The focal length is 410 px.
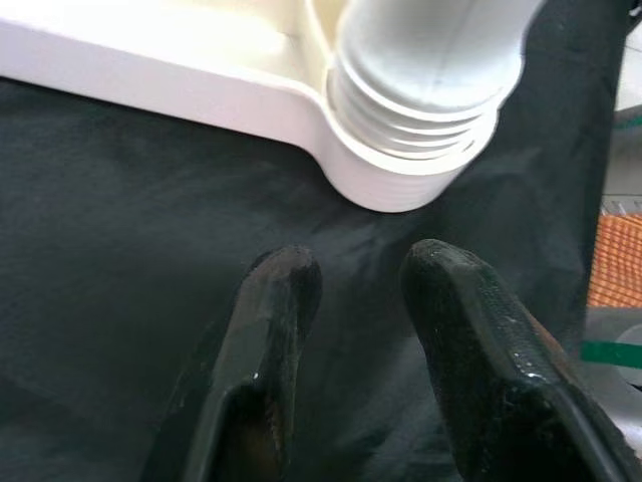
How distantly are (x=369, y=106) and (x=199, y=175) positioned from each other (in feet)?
0.365

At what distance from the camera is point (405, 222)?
0.215 meters

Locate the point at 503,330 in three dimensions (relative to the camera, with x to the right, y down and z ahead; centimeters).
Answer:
(2.7, 1.3, 6.2)

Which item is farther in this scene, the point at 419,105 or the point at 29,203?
the point at 29,203

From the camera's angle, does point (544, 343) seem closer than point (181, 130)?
Yes

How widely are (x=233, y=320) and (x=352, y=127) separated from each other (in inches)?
4.32

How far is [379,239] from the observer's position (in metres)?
0.211

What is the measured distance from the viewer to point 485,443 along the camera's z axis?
6.2 centimetres

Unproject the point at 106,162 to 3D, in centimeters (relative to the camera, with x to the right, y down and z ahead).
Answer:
(-11.4, -4.3, 21.0)

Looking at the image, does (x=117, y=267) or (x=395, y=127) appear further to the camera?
(x=117, y=267)

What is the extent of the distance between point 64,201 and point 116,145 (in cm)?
3.9

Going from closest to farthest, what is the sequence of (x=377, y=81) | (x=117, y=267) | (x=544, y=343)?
(x=544, y=343), (x=377, y=81), (x=117, y=267)

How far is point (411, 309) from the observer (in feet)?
0.313

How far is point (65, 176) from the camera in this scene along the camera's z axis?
0.206 metres

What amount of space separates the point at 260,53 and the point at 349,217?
4.38 inches

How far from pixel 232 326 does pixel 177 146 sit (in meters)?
0.178

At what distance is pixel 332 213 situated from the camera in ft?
0.700

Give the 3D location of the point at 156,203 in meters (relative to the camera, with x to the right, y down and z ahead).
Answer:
(-0.086, -0.021, 0.207)

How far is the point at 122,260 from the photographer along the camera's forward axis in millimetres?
197

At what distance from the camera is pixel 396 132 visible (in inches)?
5.63

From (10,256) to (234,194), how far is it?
0.110 metres

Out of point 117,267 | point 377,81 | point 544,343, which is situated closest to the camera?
point 544,343

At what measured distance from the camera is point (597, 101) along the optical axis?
0.863 ft
